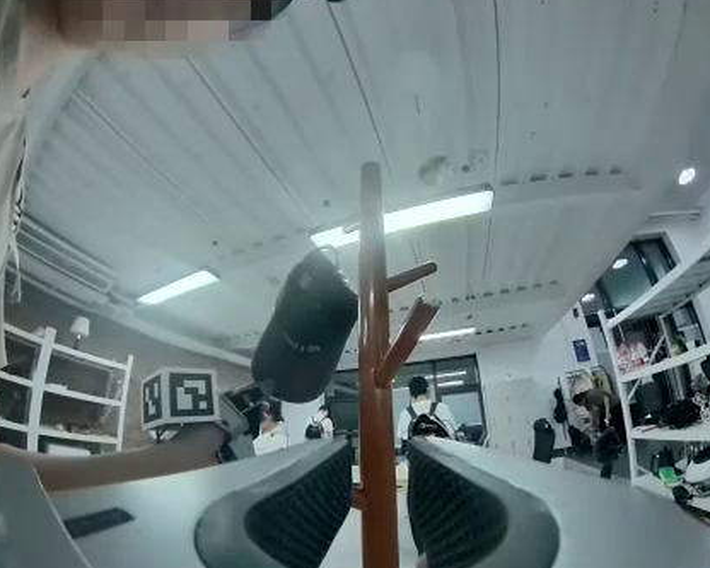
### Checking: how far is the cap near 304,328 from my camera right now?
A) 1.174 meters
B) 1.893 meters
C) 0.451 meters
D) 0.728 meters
C) 0.451 meters

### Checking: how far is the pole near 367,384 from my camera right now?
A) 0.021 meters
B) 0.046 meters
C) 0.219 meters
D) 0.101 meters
C) 0.219 meters

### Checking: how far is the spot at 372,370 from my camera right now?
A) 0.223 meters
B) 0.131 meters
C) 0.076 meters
A) 0.223 meters

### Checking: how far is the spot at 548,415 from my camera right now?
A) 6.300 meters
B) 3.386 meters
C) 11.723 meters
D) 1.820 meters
B) 3.386 meters

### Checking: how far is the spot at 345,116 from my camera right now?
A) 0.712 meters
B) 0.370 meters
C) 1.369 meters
C) 1.369 meters

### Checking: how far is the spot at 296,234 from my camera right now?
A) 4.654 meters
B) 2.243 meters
B) 2.243 meters

